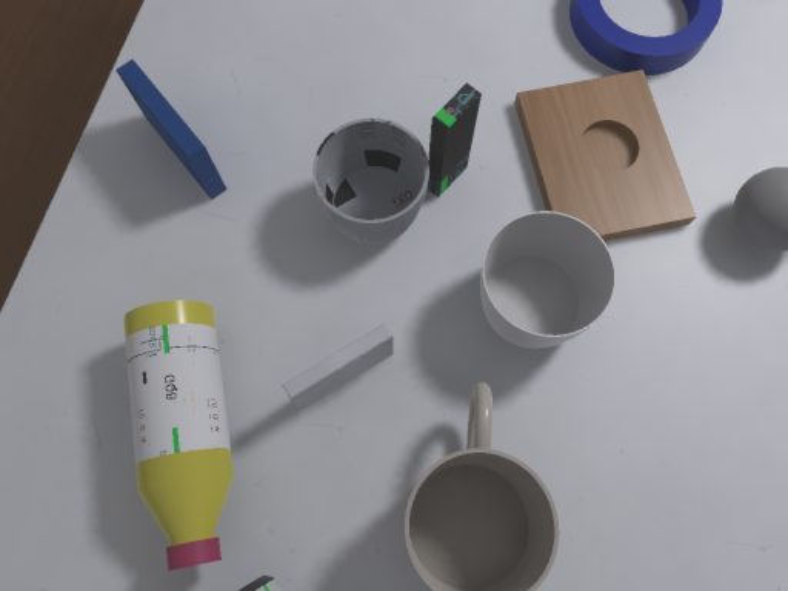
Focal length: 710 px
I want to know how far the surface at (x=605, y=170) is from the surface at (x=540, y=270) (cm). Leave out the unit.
9.2
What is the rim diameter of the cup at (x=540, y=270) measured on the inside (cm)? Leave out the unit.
7.8
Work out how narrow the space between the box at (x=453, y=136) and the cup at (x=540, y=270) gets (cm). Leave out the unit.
5.9
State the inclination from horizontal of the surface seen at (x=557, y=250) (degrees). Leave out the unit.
80
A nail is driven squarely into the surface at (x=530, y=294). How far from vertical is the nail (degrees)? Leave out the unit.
0
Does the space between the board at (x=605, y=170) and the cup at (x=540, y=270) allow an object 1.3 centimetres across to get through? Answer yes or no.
No
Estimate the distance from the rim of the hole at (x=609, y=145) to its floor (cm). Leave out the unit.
1.0
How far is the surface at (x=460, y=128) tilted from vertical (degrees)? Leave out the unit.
0
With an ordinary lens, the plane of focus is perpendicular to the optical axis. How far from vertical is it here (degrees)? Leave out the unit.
73
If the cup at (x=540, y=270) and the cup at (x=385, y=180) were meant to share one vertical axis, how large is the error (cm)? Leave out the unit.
13.0
